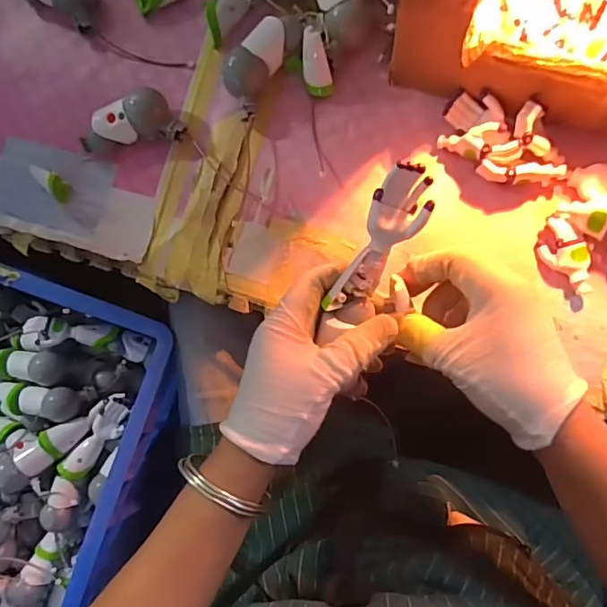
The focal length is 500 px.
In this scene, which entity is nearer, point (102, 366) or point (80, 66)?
point (80, 66)

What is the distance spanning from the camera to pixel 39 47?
0.46 meters

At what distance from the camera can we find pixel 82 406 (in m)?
0.51

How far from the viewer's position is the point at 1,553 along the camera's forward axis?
19.82 inches

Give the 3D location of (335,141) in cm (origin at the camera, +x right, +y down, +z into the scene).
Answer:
(2.4, -12.7, 41.5)

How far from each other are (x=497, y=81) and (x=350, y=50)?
0.11 m

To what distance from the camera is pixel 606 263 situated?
381 mm

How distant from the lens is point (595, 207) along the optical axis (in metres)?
0.36

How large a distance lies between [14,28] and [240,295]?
324 mm

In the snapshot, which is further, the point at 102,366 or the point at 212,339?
the point at 102,366

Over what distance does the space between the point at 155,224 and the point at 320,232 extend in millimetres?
139

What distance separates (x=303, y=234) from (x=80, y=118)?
0.23 m

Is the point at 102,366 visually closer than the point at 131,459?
No

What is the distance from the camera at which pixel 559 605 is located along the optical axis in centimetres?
36.8

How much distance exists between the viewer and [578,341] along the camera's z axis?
1.233ft

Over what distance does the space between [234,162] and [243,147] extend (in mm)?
15

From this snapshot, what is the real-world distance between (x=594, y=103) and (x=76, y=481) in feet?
1.79

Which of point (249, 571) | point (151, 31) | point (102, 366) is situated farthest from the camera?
point (102, 366)

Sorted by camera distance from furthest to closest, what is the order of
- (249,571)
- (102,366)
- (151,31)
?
(102,366)
(151,31)
(249,571)

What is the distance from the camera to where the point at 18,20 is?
1.527 feet

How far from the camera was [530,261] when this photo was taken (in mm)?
386

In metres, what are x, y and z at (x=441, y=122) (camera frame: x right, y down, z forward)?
(0.104, -0.137, 0.403)

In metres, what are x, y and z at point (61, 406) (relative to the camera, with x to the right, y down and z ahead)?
(-0.250, 0.107, 0.500)
